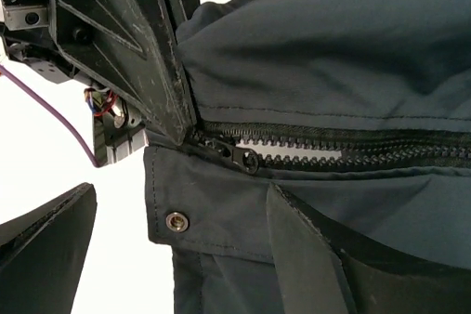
Treating the picture as a map oriented with north at the top, which is further south: the metal snap at (176, 221) or the zipper at (363, 151)?
the metal snap
If someone blew on the zipper at (363, 151) from the side facing away from the middle of the photo, which way would it drift in the image, left or right?
left
If the zipper at (363, 151) started tipping sideways toward the metal snap at (176, 221), which side of the zipper at (363, 151), left or right as the camera sees it, would need a brace?
left
